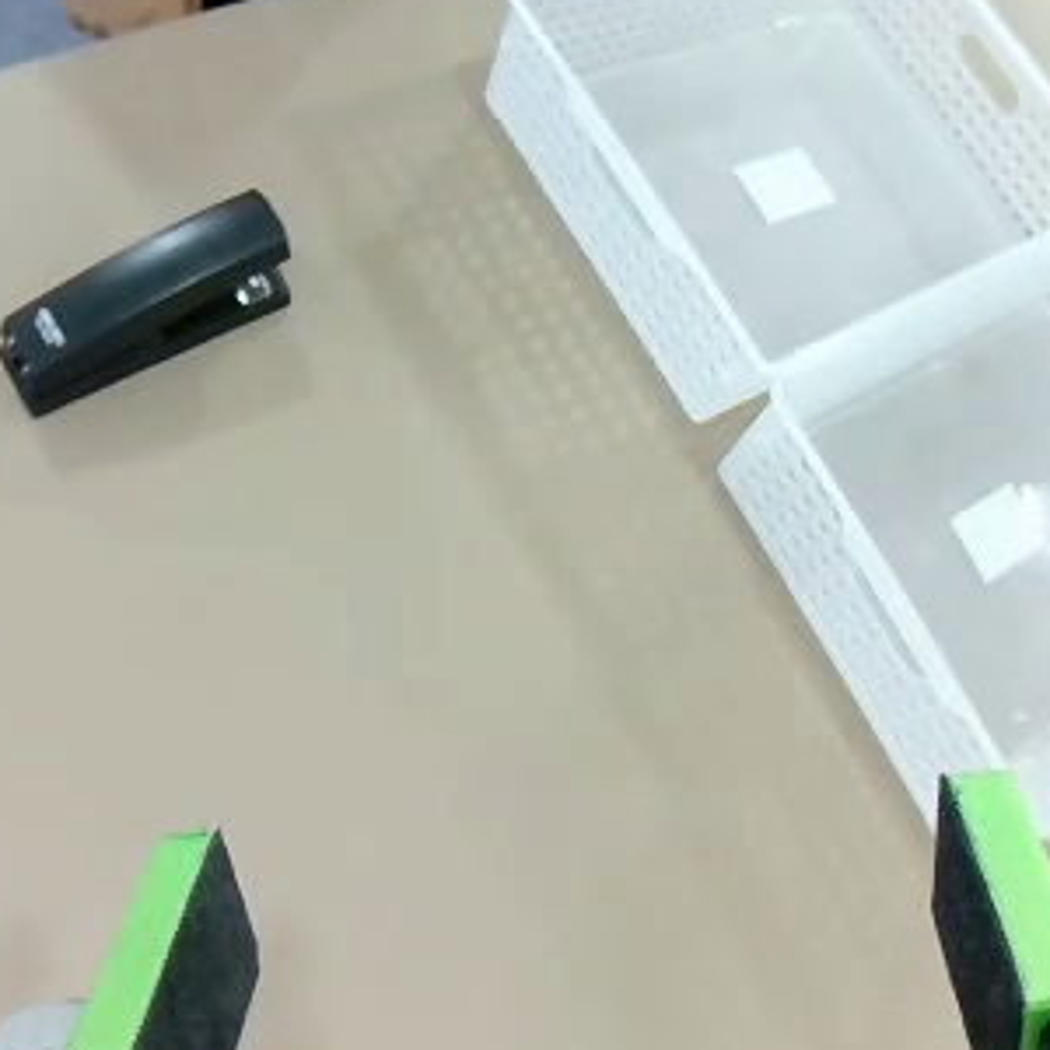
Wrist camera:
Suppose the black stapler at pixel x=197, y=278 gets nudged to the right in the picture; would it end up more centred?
yes
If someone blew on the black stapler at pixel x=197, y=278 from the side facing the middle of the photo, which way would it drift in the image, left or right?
left
